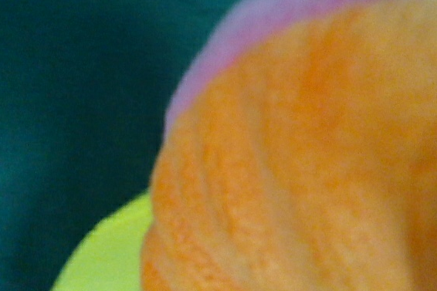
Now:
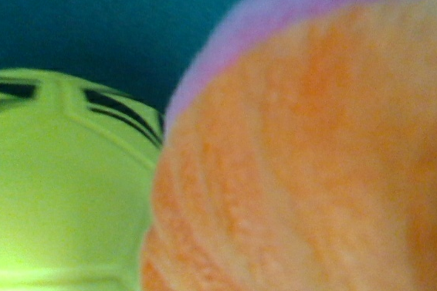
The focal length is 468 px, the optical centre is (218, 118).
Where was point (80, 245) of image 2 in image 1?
out of view
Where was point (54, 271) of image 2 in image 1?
out of view
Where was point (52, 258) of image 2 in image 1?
out of view
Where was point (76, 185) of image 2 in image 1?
out of view
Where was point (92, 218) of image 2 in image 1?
out of view
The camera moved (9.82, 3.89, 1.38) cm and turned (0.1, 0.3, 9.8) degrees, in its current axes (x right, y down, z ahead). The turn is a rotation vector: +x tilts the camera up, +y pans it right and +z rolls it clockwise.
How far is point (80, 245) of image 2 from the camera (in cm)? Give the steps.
Match in image 1: out of view, so can't triangulate
Depth by eye ≈ 12.8 cm
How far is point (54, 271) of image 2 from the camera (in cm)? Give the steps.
Match in image 1: out of view, so can't triangulate
Depth by eye ≈ 12.2 cm
